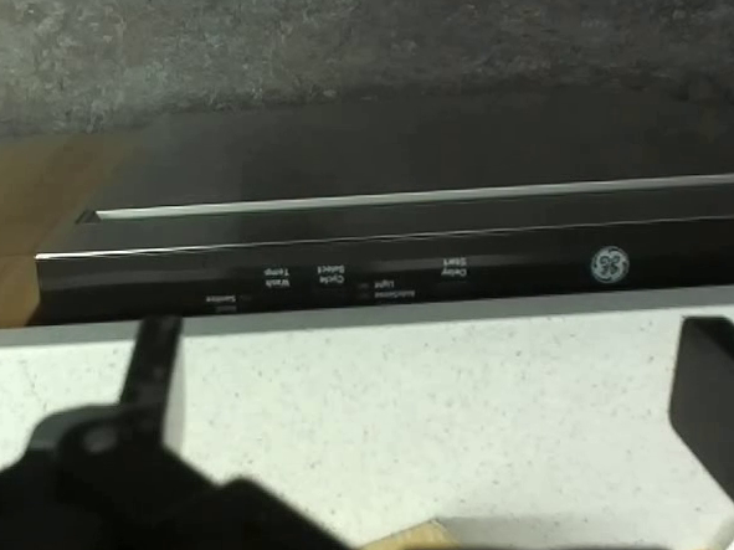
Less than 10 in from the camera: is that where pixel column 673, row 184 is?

no

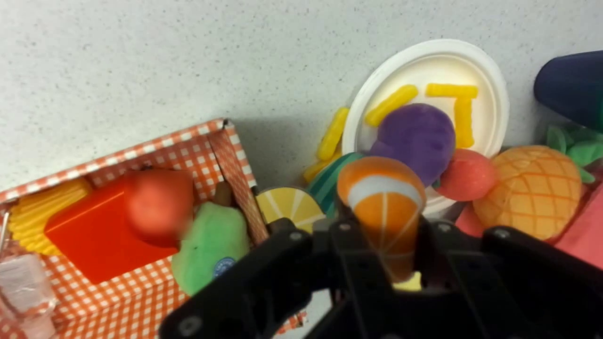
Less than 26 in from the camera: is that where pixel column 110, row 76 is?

yes

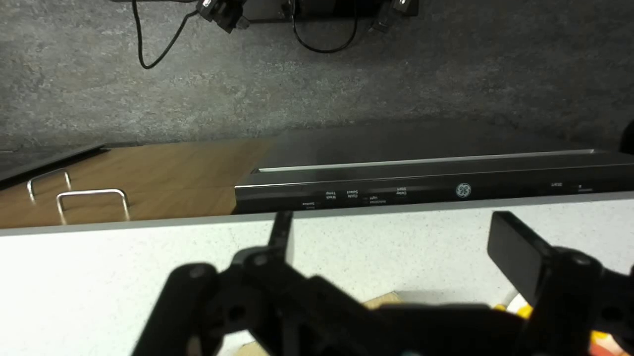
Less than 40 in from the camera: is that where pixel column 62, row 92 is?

no

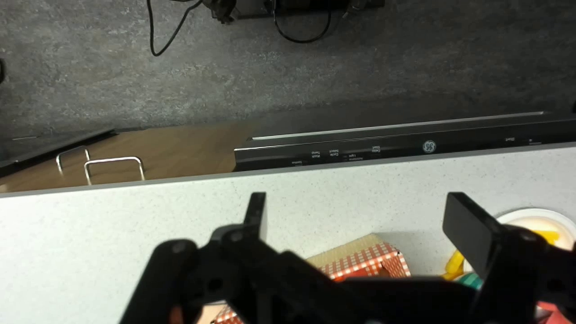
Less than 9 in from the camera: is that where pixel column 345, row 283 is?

yes

